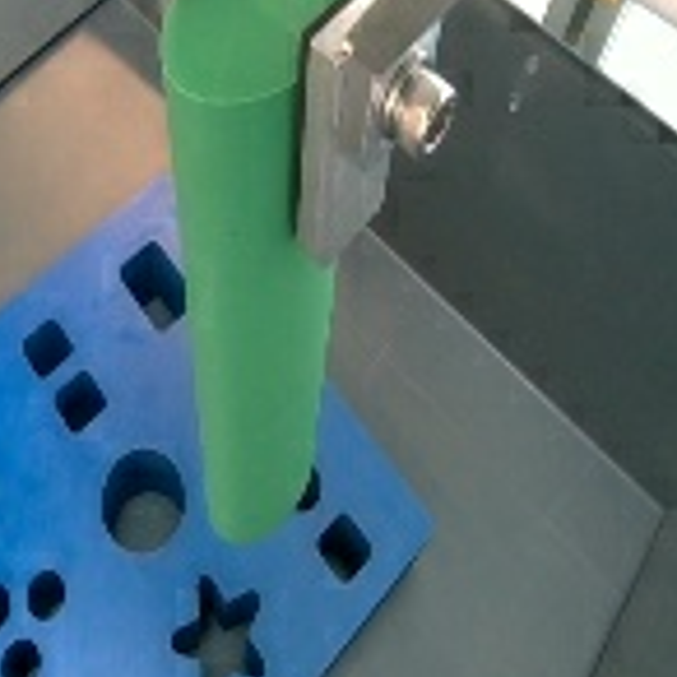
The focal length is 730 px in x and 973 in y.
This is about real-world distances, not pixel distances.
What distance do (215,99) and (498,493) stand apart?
38.1 cm

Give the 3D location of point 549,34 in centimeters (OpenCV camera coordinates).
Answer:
(11.2, -12.3, 40.1)

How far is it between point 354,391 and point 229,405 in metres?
0.30

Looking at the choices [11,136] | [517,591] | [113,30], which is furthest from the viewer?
[113,30]

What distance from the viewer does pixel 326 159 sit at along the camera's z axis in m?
0.12

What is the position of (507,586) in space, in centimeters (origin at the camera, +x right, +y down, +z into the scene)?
(9.6, 10.7, 44.0)

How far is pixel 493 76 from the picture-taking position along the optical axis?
0.43m

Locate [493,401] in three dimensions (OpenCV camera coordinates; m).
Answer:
(0.098, 0.030, 0.484)

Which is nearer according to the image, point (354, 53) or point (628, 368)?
point (354, 53)

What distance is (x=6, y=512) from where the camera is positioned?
353 mm

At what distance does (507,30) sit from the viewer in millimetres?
412

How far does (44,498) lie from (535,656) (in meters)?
0.28

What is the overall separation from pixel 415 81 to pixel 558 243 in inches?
13.93

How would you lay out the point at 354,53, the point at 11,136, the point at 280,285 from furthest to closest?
the point at 11,136
the point at 280,285
the point at 354,53

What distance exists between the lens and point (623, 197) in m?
0.41

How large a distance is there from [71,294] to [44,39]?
0.21 m

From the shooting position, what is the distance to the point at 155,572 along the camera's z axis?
35.8 cm

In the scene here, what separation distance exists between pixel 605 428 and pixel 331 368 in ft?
0.56

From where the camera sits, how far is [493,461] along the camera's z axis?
1.537 ft

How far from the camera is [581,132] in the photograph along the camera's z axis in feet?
1.35

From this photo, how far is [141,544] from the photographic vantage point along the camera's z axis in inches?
15.92

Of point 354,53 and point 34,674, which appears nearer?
point 354,53

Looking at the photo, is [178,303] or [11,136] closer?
[178,303]
